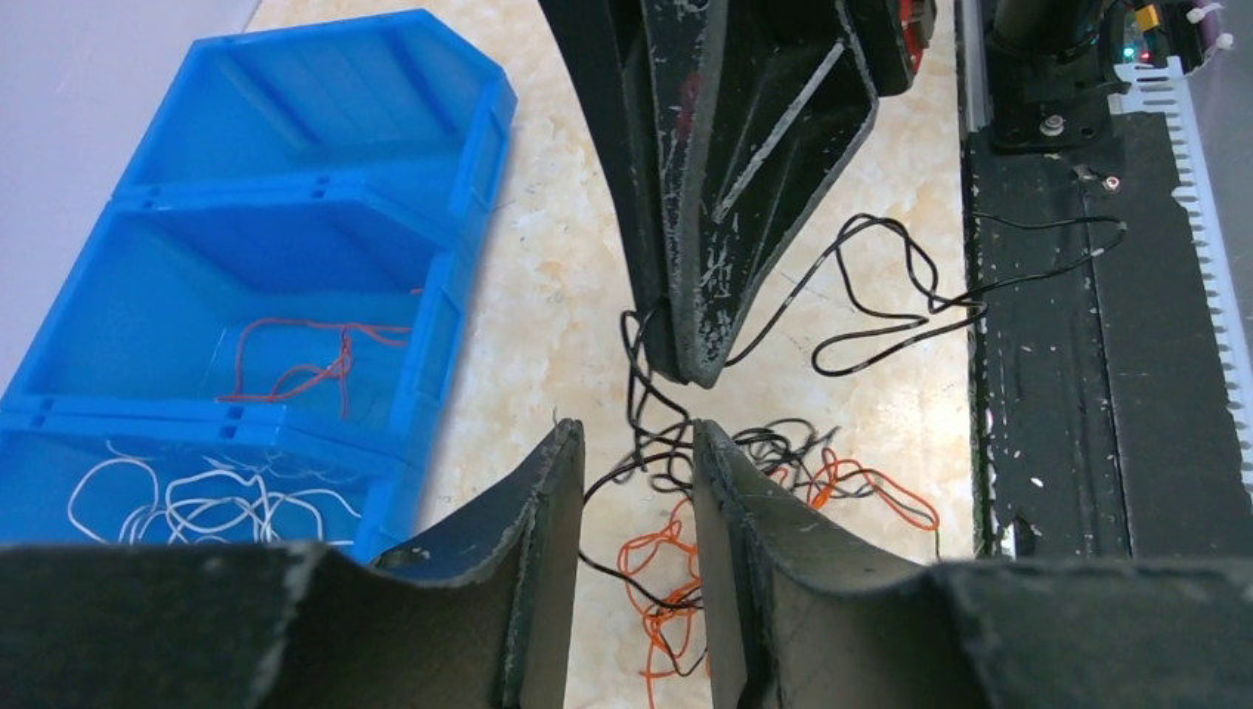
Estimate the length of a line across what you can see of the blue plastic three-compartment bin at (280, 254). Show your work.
Actual size ≈ 25.2 cm
Opposite edges: (85, 243), (459, 337)
Size in the image = √((459 - 85)² + (337 - 243)²) = 386 px
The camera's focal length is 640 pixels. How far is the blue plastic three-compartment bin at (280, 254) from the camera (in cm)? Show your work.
Depth = focal length × actual size / size in the image = 640 × 25.2 / 386 = 41.8 cm
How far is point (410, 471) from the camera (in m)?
0.38
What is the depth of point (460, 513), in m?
0.09
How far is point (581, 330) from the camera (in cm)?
43.9
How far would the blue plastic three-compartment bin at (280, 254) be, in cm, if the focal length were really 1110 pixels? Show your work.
Depth = focal length × actual size / size in the image = 1110 × 25.2 / 386 = 72.5 cm
